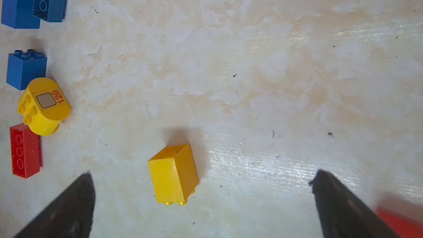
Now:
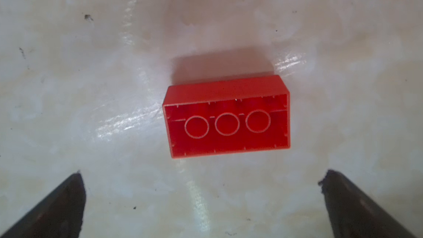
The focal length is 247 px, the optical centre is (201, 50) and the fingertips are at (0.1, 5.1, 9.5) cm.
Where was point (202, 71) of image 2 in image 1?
[409, 212]
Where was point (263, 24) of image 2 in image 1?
out of view
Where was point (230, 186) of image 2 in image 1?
out of view
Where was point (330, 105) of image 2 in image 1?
out of view
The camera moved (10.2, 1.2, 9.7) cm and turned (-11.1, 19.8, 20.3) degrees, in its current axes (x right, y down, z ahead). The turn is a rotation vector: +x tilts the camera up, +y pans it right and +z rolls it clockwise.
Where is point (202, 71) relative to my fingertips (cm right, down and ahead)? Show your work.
Same point in image 1: (409, 212)
Lens distortion: small
Corrected for the turn = (409, 212) rotated by (11.1, -19.8, -20.3) degrees = (308, 81)
Parallax in x = 308 − 202 = 106 px
Pixels from centre = 308 − 201 = 107 px
Depth = (focal length × move right − pixels from centre × move ahead) / parallax = (247 × 10.2 − 107 × 9.7) / 106 = (2519.4 − 1037.9) / 106 = 1481.5 / 106 = 14.0 cm
Right of the camera = (x − centre x) × depth / focal length = (202 − 201) × 14.0 / 247 = 0.1 cm
Down from the camera = (y − centre y) × depth / focal length = (71 − 50) × 14.0 / 247 = 1.2 cm
Offset = (right, down, depth) − fingertips = (0.1, 1.2, 14.0) − (0.1, 5.1, 9.5) = (0.0, -3.9, 4.5) cm
Is that point where the fingertips would close? no
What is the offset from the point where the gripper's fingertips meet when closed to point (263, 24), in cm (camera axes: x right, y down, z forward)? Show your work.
Same point in image 1: out of view, so can't triangulate
Depth by eye ≈ 13.5 cm
Right of the camera = (x − centre x) × depth / focal length = (263 − 201) × 13.5 / 247 = 3.4 cm
Down from the camera = (y − centre y) × depth / focal length = (24 − 50) × 13.5 / 247 = -1.4 cm
Offset = (right, down, depth) − fingertips = (3.4, -1.4, 13.5) − (0.1, 5.1, 9.5) = (3.3, -6.5, 4.0) cm
Is that point where the fingertips would close? no
